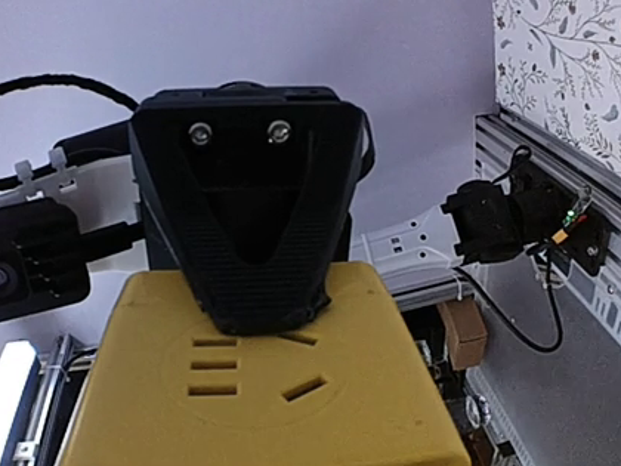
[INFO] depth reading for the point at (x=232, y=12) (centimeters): 59.1
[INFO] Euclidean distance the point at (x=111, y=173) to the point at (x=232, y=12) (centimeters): 44.5
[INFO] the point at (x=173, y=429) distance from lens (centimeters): 6.7
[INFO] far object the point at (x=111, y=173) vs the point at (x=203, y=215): point at (x=111, y=173)
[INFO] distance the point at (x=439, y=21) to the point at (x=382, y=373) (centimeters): 66.5
